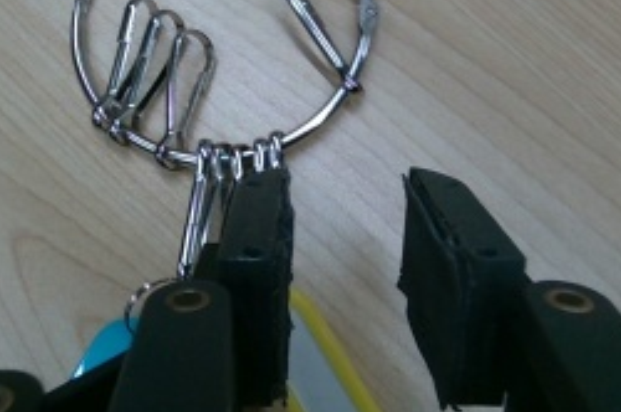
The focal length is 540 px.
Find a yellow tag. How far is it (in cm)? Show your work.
Position in the image: (334, 410)
Edges: (288, 409), (354, 370)
Size in the image = √((354 − 288)² + (409 − 370)²) = 77 px
True size ≈ 1.8 cm
Distance = focal length × true size / size in the image = 540 × 1.8 / 77 = 12.6 cm
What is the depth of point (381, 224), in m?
0.139
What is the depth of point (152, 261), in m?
0.138
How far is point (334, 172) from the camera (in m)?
0.143
